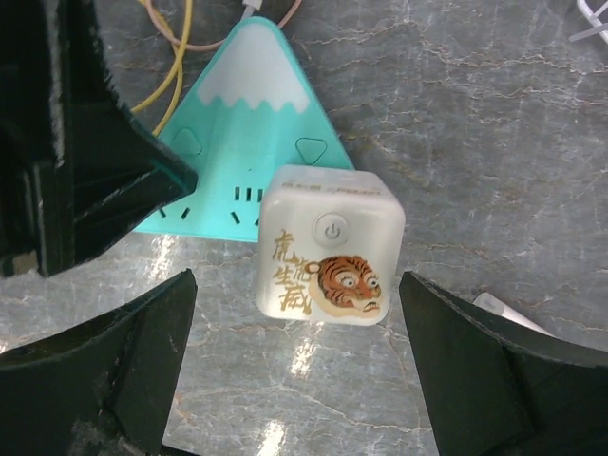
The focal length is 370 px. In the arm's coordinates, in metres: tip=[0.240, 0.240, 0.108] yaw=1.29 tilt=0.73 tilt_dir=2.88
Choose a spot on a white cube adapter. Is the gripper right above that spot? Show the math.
White cube adapter: pixel (328, 247)
Where the gripper would land: (297, 278)
Gap right in the image ≈ 0.013 m
Gap up in the image ≈ 0.013 m
Image right, in the arm's axes = (cos(yaw), sin(yaw)) = (cos(1.29), sin(1.29)) = (0.277, 0.961)
Image up, in the arm's axes = (-sin(yaw), cos(yaw)) = (-0.961, 0.277)
Move = gap right × image right + gap up × image up = 0.013 × (0.277, 0.961) + 0.013 × (-0.961, 0.277) = (-0.009, 0.016) m
New position = tip + move = (0.240, 0.240) + (-0.009, 0.016) = (0.231, 0.256) m
Length of the move = √((-0.009)² + 0.016²) = 0.018 m
Lined up (within 0.02 m)? 0.018 < 0.02, so yes
